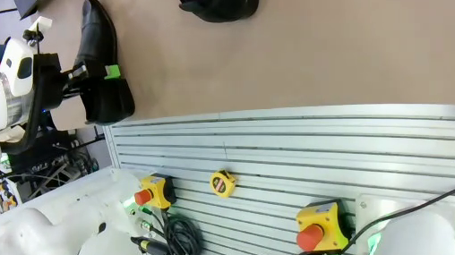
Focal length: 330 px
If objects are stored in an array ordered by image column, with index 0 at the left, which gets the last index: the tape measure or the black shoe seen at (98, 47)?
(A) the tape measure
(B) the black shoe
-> A
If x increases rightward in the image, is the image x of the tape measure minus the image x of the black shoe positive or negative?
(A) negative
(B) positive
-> B
